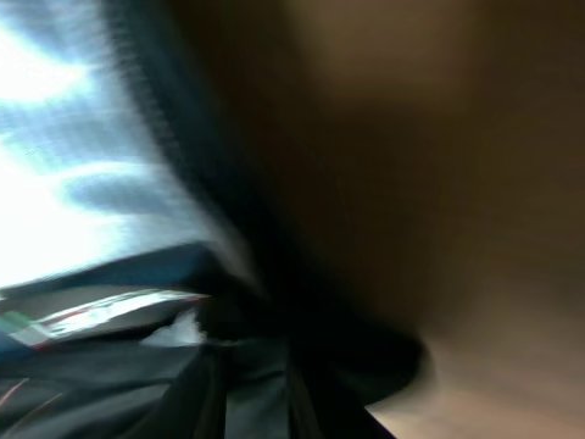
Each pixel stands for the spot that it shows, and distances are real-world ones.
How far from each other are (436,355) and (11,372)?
12.9cm

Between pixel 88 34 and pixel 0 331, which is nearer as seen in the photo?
pixel 88 34

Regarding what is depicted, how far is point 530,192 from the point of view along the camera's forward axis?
9.0 centimetres

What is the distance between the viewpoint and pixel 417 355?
101mm

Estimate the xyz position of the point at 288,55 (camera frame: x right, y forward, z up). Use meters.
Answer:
(-0.001, 0.088, 0.037)

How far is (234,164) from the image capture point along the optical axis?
0.309 feet

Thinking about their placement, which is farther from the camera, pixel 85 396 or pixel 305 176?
pixel 85 396

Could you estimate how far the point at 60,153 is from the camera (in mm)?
97

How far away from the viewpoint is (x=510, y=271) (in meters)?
0.095

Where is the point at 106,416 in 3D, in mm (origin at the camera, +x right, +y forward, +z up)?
(-59, 120, -63)

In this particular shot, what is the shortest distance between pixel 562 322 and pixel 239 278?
7.6 centimetres

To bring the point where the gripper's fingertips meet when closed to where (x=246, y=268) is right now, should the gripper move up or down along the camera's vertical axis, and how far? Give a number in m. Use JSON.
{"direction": "up", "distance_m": 0.022}

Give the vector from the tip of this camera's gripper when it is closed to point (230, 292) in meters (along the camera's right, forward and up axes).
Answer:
(-0.007, 0.009, 0.015)

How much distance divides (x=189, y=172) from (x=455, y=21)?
6.7 centimetres

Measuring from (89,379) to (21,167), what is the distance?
6.7 cm

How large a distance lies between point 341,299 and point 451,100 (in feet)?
0.169

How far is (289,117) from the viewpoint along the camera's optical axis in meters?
0.091

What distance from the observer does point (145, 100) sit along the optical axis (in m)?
0.092

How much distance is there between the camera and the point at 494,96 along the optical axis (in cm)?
8.7

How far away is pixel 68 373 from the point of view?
117 millimetres

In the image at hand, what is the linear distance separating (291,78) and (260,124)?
0.012 meters

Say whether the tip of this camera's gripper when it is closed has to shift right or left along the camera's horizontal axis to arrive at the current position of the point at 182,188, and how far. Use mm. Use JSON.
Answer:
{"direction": "left", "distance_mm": 18}

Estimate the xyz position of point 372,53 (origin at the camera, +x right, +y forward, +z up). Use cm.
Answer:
(1.7, 8.7, 3.6)

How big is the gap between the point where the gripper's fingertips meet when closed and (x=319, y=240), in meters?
0.033

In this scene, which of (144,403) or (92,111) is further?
(144,403)
